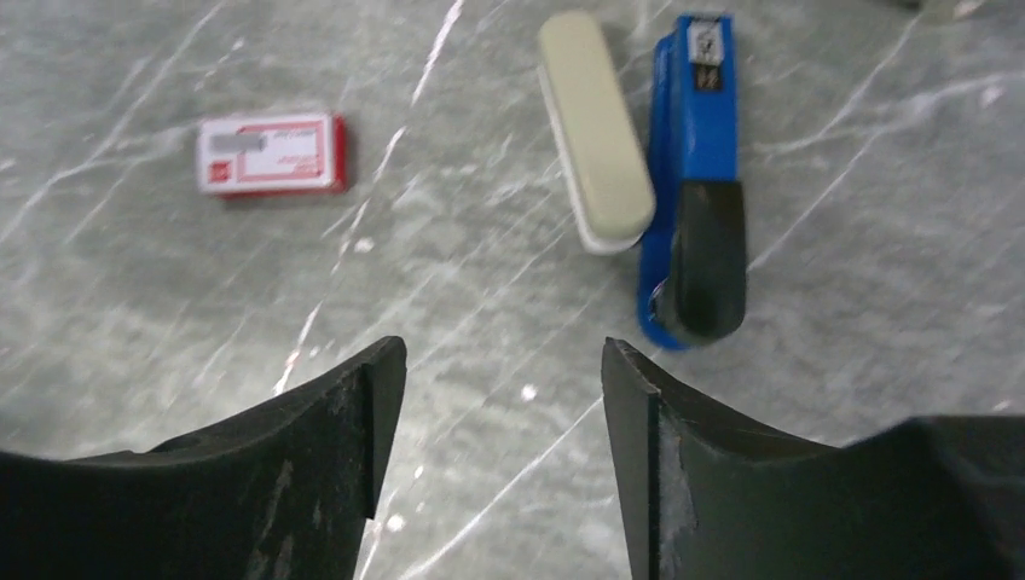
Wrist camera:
the small red-and-white box span across: 4 centimeters
the small red-and-white box depth (from camera): 26 centimeters
the small red-and-white box span: 7 centimeters
